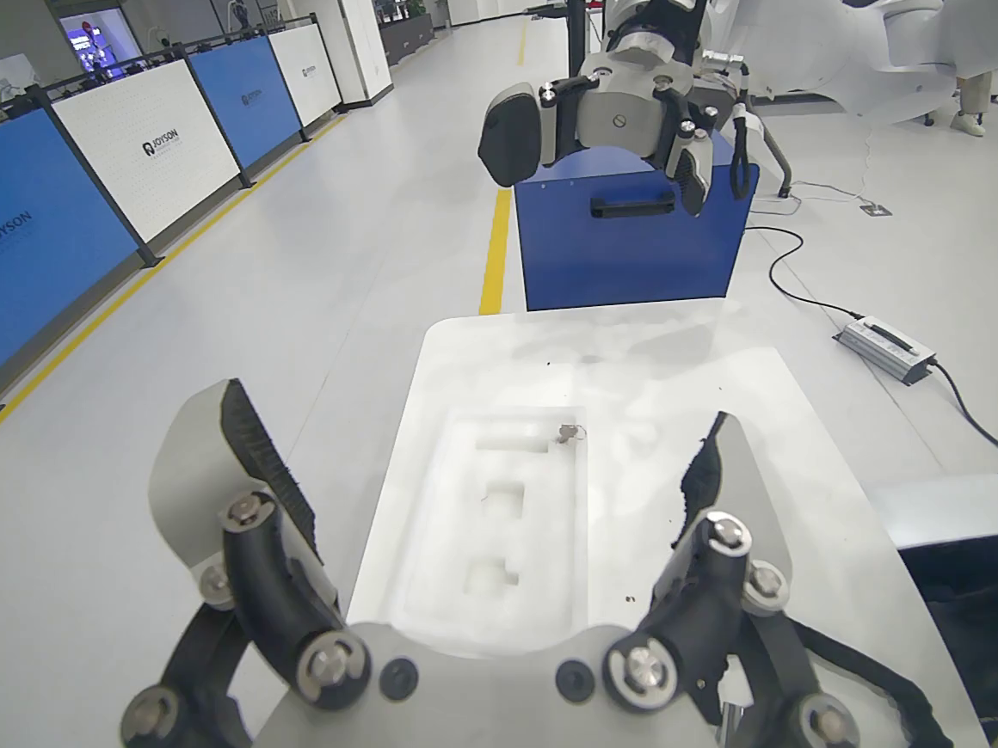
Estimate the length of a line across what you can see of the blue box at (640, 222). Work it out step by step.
Real size: about 40.0 cm
Edges: (520, 235), (747, 212)
Size in pixels = sqrt((747 - 520)^2 + (235 - 212)^2) = 228 px
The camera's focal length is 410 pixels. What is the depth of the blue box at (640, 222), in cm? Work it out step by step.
Distance from the camera = focal length * real size / size in pixels = 410 * 40.0 / 228 = 71.9 cm
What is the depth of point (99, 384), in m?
1.897
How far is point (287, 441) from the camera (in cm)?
148.1
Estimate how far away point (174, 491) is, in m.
0.081
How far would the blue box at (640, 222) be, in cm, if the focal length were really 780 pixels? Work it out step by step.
Distance from the camera = focal length * real size / size in pixels = 780 * 40.0 / 228 = 136.8 cm
